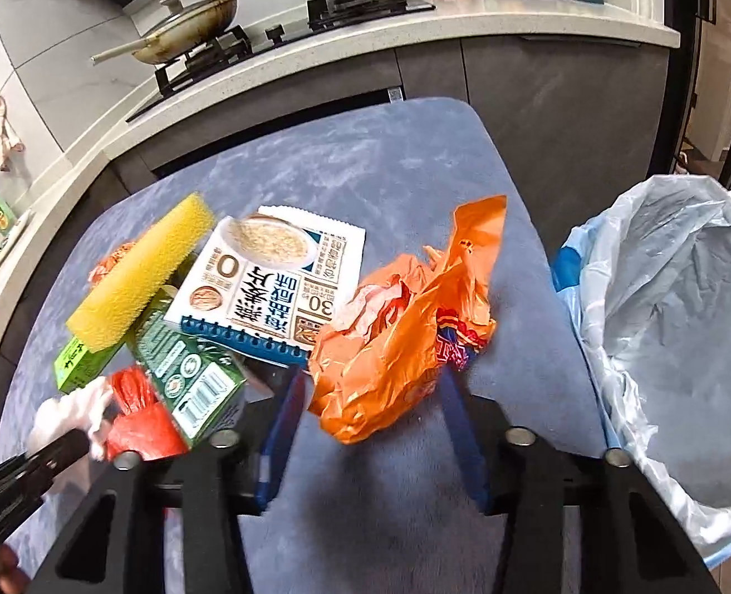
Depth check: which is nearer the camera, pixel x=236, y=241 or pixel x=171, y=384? pixel x=171, y=384
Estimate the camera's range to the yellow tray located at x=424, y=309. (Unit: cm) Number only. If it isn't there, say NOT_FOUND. NOT_FOUND
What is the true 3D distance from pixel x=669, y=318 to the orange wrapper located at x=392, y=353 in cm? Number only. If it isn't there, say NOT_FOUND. 35.7
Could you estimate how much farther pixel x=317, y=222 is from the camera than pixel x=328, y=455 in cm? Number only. 7.1
